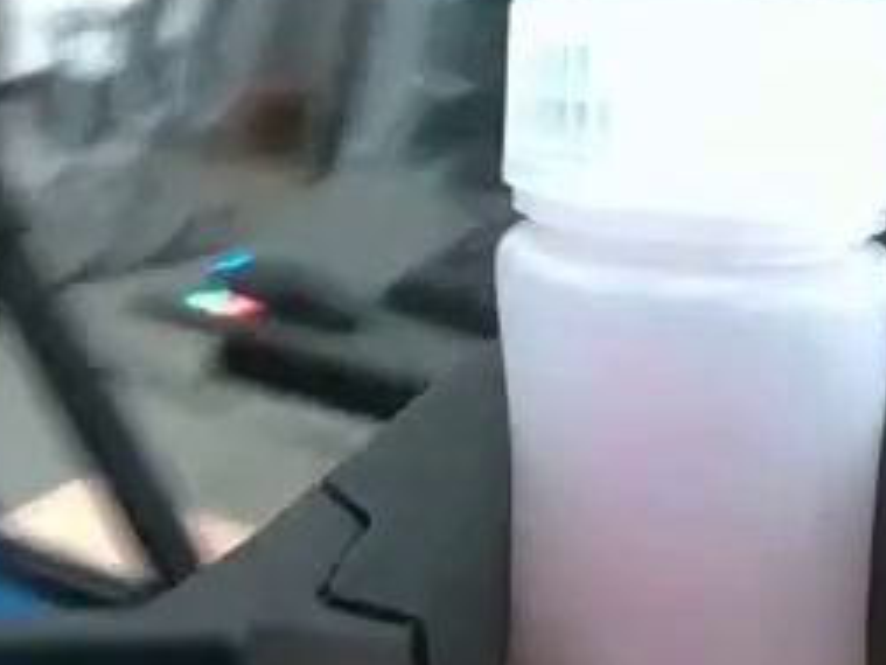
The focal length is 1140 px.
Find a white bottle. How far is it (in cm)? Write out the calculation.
Position in the image: (705, 85)
Edges: (510, 379), (884, 397)
Apparent size = √((884 − 510)² + (397 − 379)²) = 374 px
Real size ≈ 2.9 cm
Depth = focal length × real size ÷ apparent size = 1140 × 2.9 ÷ 374 = 8.8 cm
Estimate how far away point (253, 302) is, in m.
0.829
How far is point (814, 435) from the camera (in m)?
0.084
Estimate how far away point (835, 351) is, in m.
0.084
